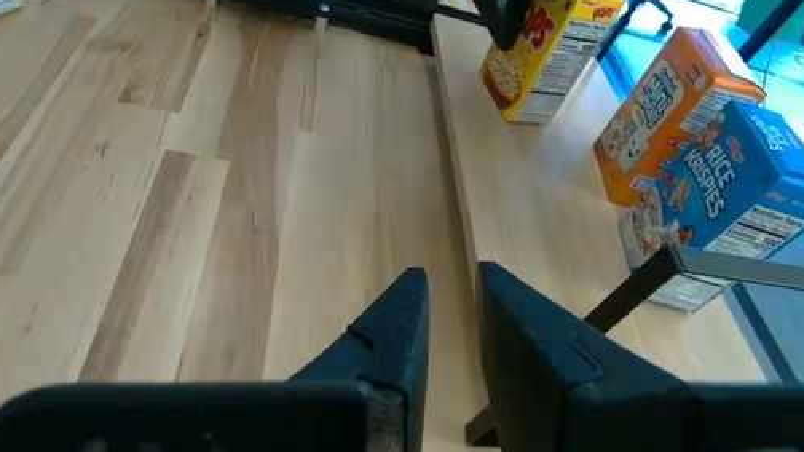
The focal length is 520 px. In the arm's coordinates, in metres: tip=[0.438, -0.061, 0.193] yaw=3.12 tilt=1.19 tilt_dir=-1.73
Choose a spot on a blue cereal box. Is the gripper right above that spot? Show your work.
Blue cereal box: at (744, 190)
Going straight down, the gripper lands: below the image
Error right in the image ≈ 0.202 m
Error up in the image ≈ 0.141 m
Image right, in the arm's axes = (cos(yaw), sin(yaw)) = (cos(3.12), sin(3.12)) = (-1.000, 0.022)
Image up, in the arm's axes = (-sin(yaw), cos(yaw)) = (-0.022, -1.000)
Move = error right × image right + error up × image up = 0.202 × (-1.000, 0.022) + 0.141 × (-0.022, -1.000) = (-0.205, -0.137) m
Target = tip + move = (0.438, -0.061) + (-0.205, -0.137) = (0.233, -0.198) m
Distance to move = √((-0.205)² + (-0.137)²) = 0.247 m
Lined up (within 0.02 m)? 0.247 ≥ 0.02, so no
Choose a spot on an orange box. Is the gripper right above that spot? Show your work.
Orange box: at (697, 75)
Going straight down, the gripper lands: below the image
Error right in the image ≈ 0.202 m
Error up in the image ≈ 0.235 m
Image right, in the arm's axes = (cos(yaw), sin(yaw)) = (cos(3.12), sin(3.12)) = (-1.000, 0.022)
Image up, in the arm's axes = (-sin(yaw), cos(yaw)) = (-0.022, -1.000)
Move = error right × image right + error up × image up = 0.202 × (-1.000, 0.022) + 0.235 × (-0.022, -1.000) = (-0.207, -0.231) m
Target = tip + move = (0.438, -0.061) + (-0.207, -0.231) = (0.231, -0.292) m
Distance to move = √((-0.207)² + (-0.231)²) = 0.310 m
Lined up (within 0.02 m)? 0.310 ≥ 0.02, so no
